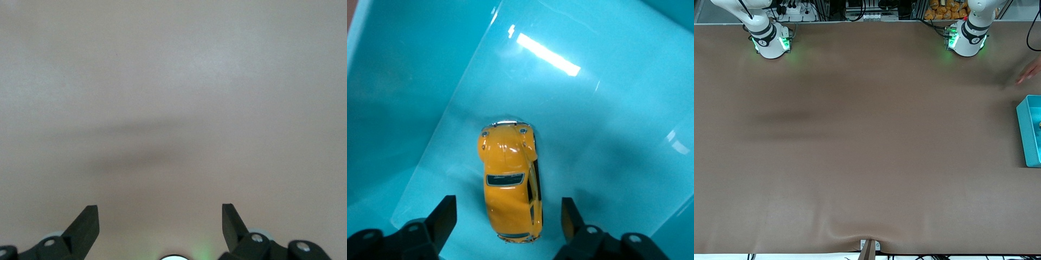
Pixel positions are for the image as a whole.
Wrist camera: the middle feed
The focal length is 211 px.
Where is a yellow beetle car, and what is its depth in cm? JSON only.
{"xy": [510, 179], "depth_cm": 16.4}
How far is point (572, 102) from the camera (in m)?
0.176
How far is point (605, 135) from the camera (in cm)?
17.8
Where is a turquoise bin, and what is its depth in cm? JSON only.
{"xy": [401, 81], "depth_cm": 12.1}
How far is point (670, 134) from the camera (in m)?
0.171
